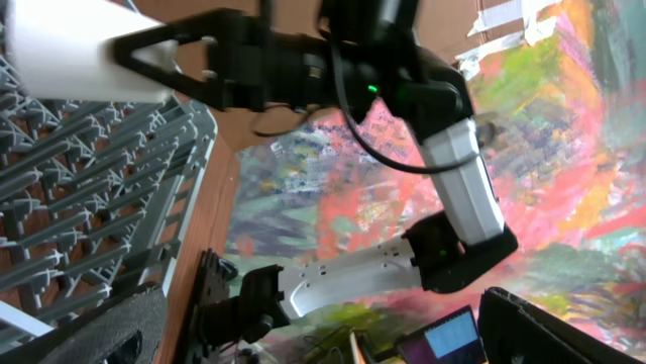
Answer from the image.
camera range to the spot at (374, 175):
107 centimetres.
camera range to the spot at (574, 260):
146 centimetres.
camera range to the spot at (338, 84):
27 centimetres.
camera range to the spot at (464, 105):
30 centimetres.
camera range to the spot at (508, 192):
118 centimetres.
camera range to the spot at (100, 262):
35 centimetres.
